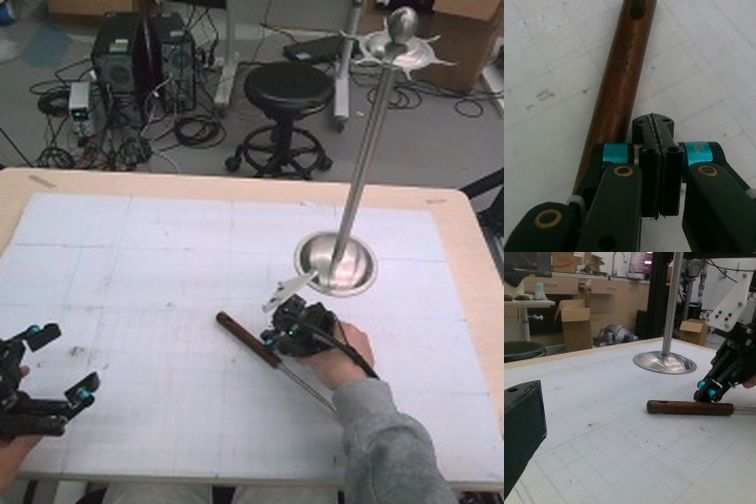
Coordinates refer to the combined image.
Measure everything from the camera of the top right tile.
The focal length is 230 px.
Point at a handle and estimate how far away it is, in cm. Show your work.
Location: (620, 79)
Opposite edges: (598, 92), (634, 101)
Apparent size = sqrt((634 - 598)**2 + (101 - 92)**2) = 37 px
Physical size ~ 1.5 cm
Depth = focal length * physical size / apparent size = 230 * 1.5 / 37 = 9.3 cm
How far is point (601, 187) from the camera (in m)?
0.06
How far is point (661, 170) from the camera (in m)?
0.07
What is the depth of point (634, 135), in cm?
9.0
